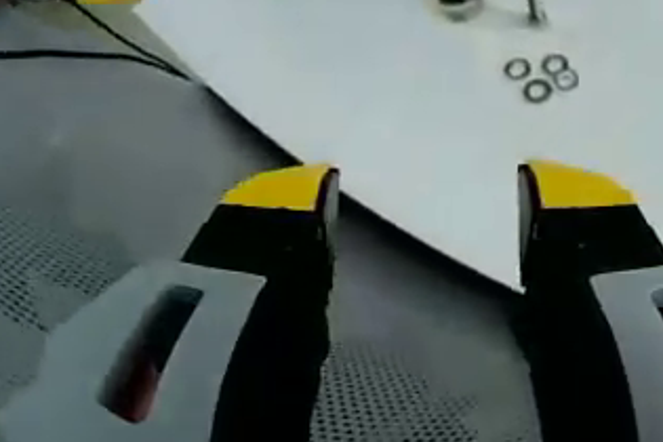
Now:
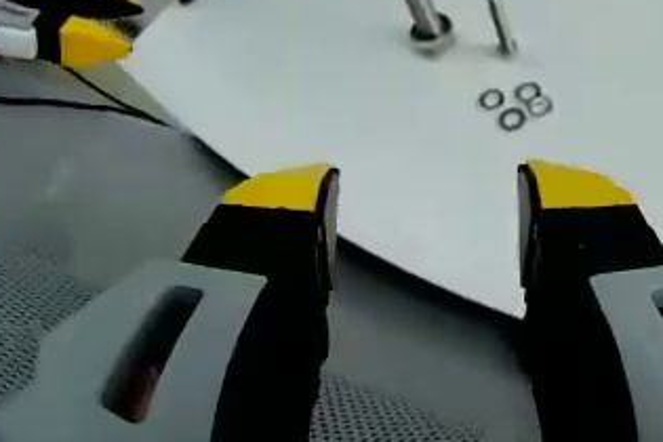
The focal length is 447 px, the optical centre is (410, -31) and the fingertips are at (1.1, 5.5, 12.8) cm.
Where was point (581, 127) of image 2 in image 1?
[605, 104]
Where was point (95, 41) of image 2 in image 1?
out of view
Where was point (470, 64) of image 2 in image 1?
[497, 31]
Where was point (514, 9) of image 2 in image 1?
out of view
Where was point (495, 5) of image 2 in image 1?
out of view
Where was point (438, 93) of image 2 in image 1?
[462, 60]
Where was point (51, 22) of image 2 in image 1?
out of view
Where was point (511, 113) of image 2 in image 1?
[536, 84]
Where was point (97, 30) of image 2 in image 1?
out of view
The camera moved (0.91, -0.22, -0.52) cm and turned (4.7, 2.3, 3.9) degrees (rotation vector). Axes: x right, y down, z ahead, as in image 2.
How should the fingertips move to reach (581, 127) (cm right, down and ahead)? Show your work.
In image 1: (605, 104)
Lens distortion: too large to triangulate
Depth ≈ 26.4 cm
Right of the camera ≈ 11.2 cm
Down from the camera ≈ 10.3 cm
From the fingertips = (right, down, depth) − fingertips = (11.2, 10.3, 26.4) − (1.1, 5.5, 12.8) = (10.1, 4.8, 13.6) cm
Would closing now pinch that exact spot? no
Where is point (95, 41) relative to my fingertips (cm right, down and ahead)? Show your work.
In image 1: out of view, so can't triangulate
Depth ≈ 22.3 cm
Right of the camera ≈ -19.5 cm
Down from the camera ≈ 4.4 cm
From the fingertips = (right, down, depth) − fingertips = (-19.5, 4.4, 22.3) − (1.1, 5.5, 12.8) = (-20.6, -1.1, 9.5) cm
Would closing now pinch that exact spot? no
